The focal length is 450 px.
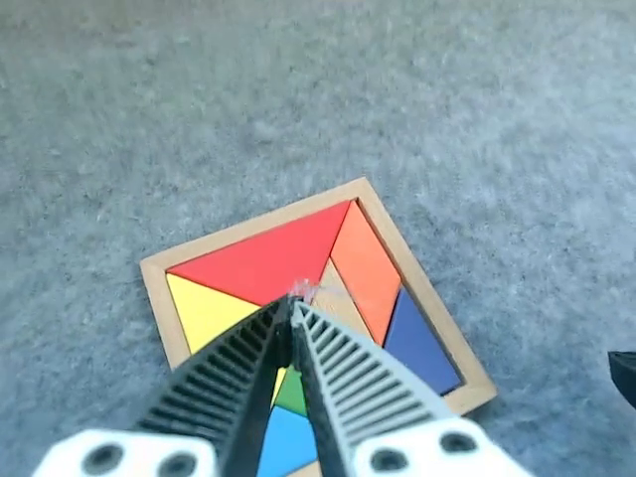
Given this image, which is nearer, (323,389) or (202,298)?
(323,389)

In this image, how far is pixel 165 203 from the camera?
0.245 m

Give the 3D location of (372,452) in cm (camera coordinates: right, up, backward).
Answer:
(0.9, -3.5, -7.3)

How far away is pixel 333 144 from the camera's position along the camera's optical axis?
0.871 ft

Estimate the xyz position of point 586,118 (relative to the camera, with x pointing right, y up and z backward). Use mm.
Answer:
(164, 73, -277)

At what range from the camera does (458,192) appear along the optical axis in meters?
0.249

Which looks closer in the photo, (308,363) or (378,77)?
(308,363)

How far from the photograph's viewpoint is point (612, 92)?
28.8cm

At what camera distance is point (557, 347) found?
208 millimetres

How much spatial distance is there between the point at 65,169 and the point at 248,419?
0.734 ft

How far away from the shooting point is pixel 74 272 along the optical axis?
225mm

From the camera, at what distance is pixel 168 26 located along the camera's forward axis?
0.318 meters

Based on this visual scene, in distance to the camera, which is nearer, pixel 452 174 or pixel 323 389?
pixel 323 389

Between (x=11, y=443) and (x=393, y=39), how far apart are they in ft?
1.025

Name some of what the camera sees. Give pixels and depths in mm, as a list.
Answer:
- orange parallelogram (366, 269): 216 mm
- yellow triangle (203, 311): 205 mm
- red triangle (267, 258): 218 mm
- dark blue triangle (421, 342): 200 mm

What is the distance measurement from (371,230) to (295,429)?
10.1 centimetres

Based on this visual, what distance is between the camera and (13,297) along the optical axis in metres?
0.218

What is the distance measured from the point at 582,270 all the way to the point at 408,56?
0.174 m
